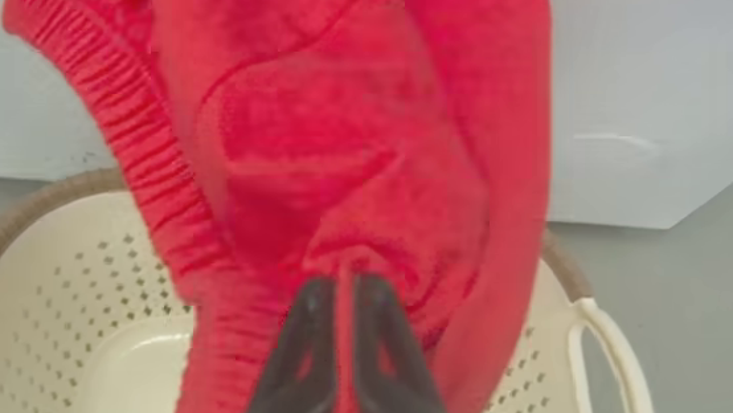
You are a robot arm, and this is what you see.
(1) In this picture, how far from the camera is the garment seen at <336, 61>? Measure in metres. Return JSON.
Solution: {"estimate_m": 0.142}
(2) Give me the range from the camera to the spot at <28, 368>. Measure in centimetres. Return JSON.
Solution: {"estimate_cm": 34.1}
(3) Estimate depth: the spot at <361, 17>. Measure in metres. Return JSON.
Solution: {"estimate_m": 0.145}
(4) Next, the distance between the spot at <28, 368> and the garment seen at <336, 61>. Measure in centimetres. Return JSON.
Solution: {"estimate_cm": 29.0}
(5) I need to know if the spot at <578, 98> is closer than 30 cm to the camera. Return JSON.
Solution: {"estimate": false}
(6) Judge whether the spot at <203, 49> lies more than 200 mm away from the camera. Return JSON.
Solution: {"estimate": false}
